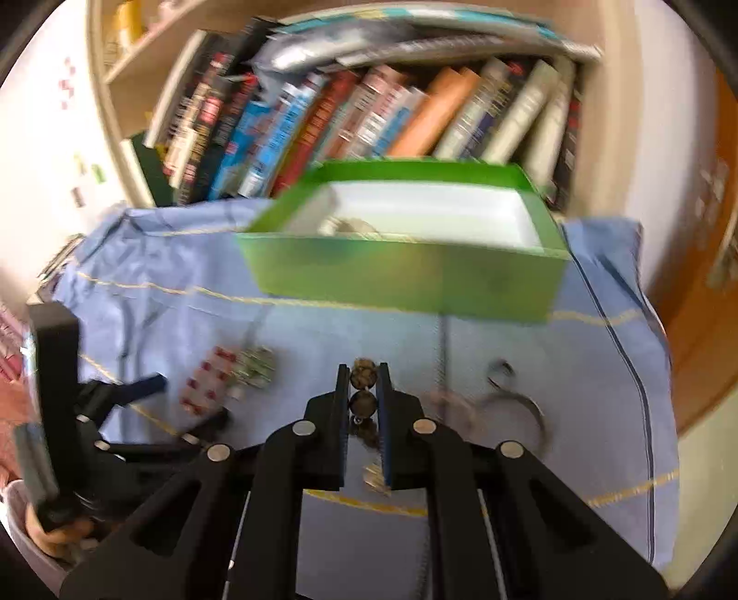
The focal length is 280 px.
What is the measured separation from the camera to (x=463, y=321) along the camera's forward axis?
0.23 metres

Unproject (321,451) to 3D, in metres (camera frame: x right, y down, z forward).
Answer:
(-0.012, 0.042, 0.072)

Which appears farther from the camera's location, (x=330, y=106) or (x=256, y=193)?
(x=256, y=193)

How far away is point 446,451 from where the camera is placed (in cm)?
6.7

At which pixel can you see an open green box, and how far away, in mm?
(406,277), 217 mm

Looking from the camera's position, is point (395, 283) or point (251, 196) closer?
point (395, 283)

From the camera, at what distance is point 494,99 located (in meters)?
0.26

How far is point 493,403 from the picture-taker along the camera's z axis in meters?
0.17

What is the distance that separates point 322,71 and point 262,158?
0.583ft

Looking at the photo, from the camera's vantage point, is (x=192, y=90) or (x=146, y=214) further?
(x=146, y=214)

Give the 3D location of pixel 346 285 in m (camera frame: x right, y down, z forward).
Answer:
(-0.015, -0.013, 0.242)

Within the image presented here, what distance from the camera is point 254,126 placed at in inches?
13.39

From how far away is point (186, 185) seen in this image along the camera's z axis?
0.38 meters

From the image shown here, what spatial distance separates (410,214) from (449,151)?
4.09 inches

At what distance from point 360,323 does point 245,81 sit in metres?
0.35

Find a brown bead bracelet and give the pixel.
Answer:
(363, 390)

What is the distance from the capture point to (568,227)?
0.28 meters

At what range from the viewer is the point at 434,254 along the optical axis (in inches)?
7.64

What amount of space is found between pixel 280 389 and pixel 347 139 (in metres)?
0.32
